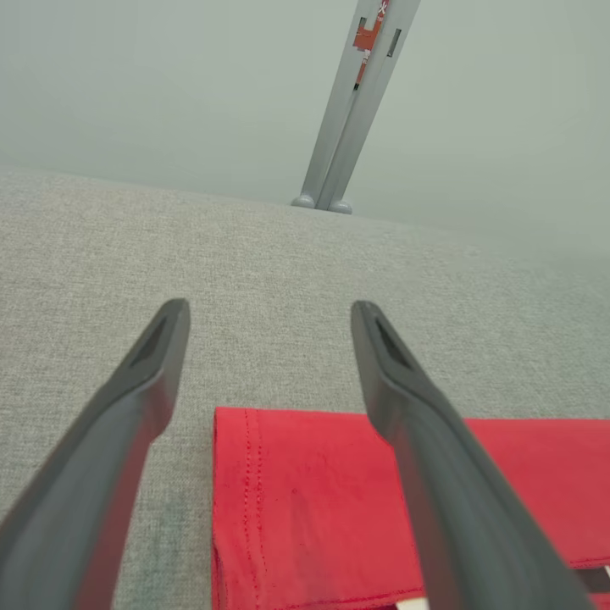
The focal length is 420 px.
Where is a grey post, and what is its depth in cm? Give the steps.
Position in the image: (352, 102)
Edges: (329, 94), (377, 109)
Size in the image = √((377 - 329)² + (109 - 94)²) = 50 px
Actual size ≈ 7.4 cm
Depth = focal length × actual size / size in the image = 420 × 7.4 / 50 = 62.2 cm
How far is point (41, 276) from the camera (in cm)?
23.2
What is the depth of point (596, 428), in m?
0.217
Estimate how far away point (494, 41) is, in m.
0.552
